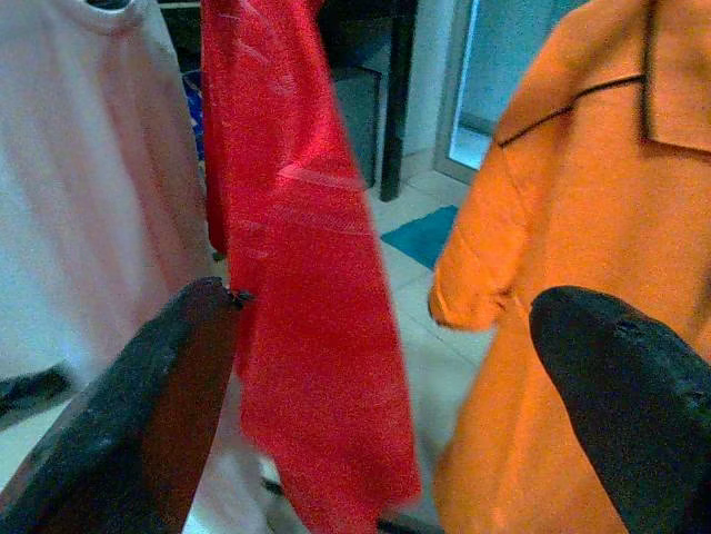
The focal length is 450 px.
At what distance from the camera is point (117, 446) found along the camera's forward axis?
5.6 centimetres

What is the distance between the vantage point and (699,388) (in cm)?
6.1

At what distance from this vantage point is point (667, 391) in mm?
64

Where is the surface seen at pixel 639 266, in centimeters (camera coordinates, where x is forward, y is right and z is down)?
(28.1, 18.0, 0.3)

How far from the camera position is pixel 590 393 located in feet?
0.272

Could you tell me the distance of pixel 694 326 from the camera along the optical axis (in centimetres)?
26.4

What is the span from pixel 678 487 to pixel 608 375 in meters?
0.019

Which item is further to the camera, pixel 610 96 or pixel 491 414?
pixel 491 414

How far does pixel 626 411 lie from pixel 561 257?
0.269 metres

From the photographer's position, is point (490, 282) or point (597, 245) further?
point (490, 282)

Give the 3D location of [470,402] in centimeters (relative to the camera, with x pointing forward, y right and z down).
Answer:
(45.7, 11.8, 14.4)

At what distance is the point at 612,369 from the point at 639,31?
0.255 meters

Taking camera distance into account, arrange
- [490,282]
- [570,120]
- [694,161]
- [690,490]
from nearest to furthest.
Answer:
[690,490]
[694,161]
[570,120]
[490,282]

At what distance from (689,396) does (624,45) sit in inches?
10.53

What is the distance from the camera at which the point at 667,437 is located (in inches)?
2.53

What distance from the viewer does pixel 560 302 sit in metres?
0.091

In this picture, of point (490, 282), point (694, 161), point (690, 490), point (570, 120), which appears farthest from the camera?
point (490, 282)

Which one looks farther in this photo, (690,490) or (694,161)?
(694,161)

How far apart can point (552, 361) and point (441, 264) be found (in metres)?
0.345

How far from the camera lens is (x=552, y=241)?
322 millimetres

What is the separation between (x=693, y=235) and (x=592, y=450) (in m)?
0.226

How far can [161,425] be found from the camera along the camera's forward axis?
63mm

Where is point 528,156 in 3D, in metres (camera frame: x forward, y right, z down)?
(0.341, 0.132, -0.080)
